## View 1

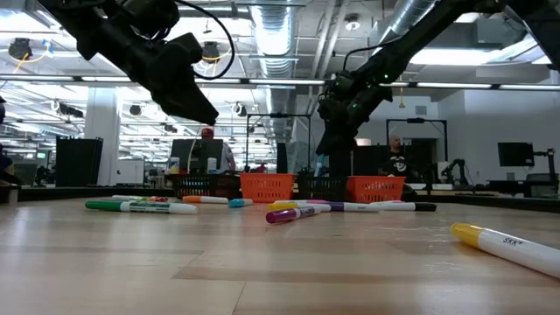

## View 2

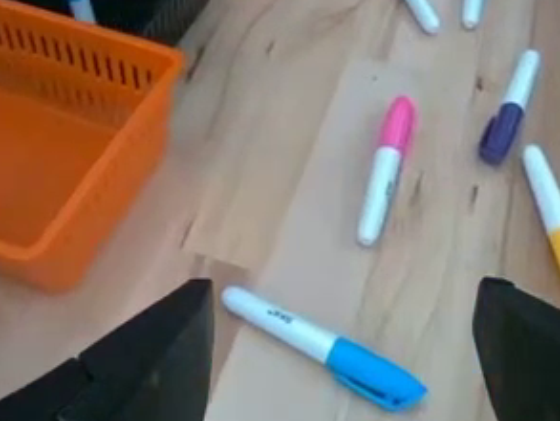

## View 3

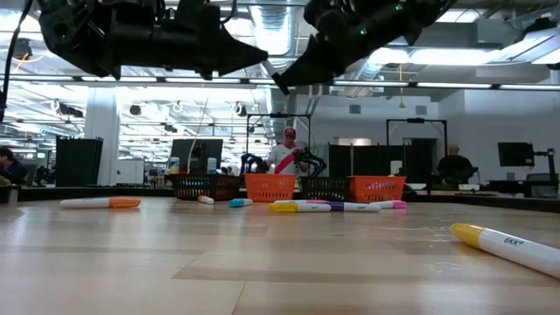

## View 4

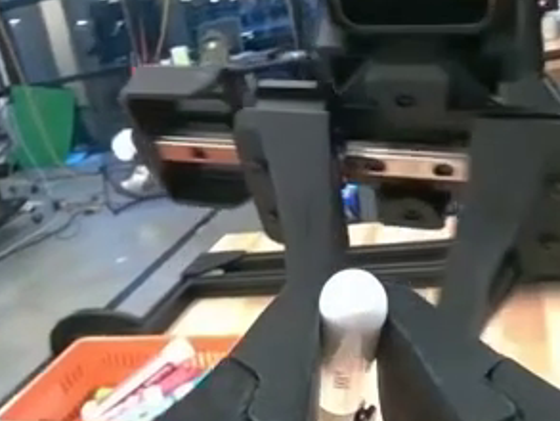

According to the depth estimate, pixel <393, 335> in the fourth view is 8.9 cm from the camera.
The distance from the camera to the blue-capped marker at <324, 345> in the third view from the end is 23.9 cm.
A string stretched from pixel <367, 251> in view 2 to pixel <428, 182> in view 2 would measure 5.0 cm.
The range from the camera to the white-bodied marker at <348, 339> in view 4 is 9.7 cm.
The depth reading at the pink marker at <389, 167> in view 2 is 28.9 cm.
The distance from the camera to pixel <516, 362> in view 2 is 9.0 cm.
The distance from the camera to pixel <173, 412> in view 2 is 8.2 cm.
